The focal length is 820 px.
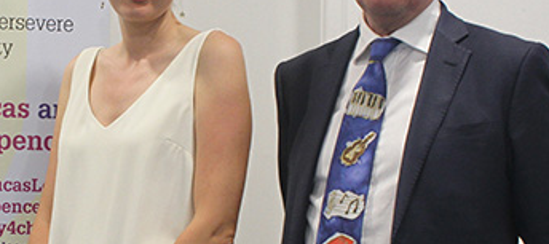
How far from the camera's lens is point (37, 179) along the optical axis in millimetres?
1893

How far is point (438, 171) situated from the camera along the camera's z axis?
1.35 m

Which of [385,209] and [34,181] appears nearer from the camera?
[385,209]

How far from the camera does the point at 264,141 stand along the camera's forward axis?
258 centimetres

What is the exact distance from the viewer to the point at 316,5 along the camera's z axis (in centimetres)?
252

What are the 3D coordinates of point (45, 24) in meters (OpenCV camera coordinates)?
(-0.54, -0.23, 1.89)

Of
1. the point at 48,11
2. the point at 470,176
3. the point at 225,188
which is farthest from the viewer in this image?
the point at 48,11

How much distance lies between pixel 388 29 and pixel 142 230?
1.98 ft

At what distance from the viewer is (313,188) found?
4.96 ft

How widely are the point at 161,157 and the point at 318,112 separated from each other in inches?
12.6

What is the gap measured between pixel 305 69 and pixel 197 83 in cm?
22

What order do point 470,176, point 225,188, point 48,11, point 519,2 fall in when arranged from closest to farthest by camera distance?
point 470,176 → point 225,188 → point 48,11 → point 519,2

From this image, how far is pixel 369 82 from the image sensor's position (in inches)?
57.8

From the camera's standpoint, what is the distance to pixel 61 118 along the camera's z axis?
5.83ft

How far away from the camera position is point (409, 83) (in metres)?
1.44

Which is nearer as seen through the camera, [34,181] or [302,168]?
[302,168]

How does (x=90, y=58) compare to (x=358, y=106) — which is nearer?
(x=358, y=106)

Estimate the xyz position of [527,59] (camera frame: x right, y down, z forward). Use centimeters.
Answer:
(39, -10, 136)

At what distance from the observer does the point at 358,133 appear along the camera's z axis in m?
1.44

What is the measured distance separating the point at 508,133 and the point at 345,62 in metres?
0.33

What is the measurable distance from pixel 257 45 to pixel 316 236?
47.8 inches

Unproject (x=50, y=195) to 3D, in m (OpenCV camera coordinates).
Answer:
(-0.50, 0.16, 1.78)

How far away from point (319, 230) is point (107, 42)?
2.55 feet
